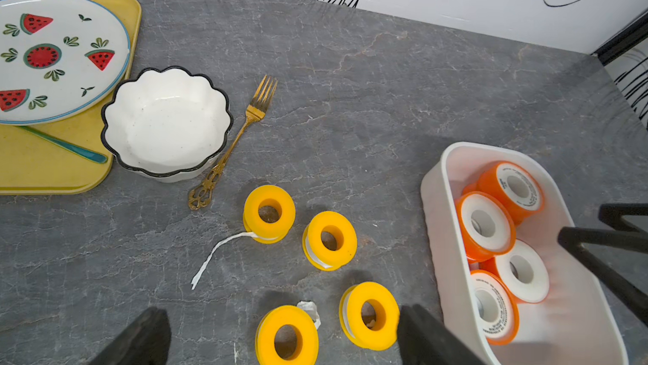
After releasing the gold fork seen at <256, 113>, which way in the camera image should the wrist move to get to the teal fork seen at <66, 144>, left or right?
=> Left.
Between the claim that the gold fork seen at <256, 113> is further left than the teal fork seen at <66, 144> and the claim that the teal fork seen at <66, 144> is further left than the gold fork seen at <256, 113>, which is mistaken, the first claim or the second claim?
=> The first claim.
